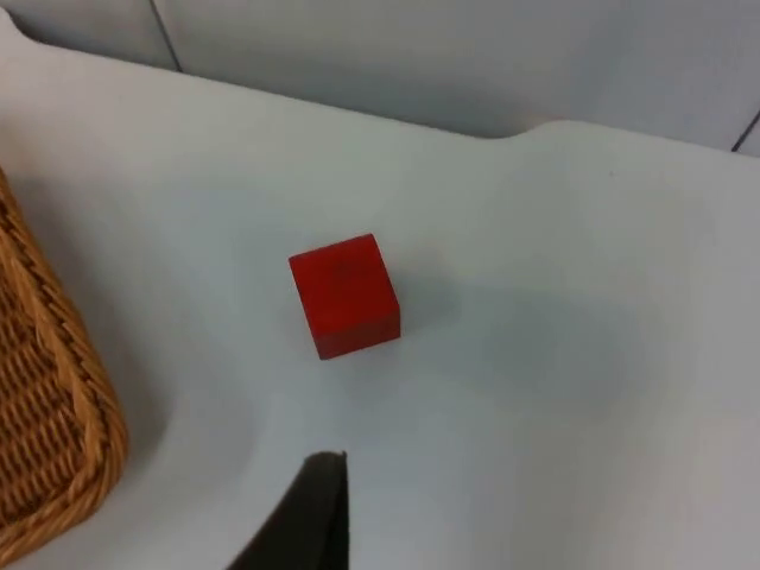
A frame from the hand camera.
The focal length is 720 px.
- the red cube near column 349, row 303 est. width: 1.9 inches.
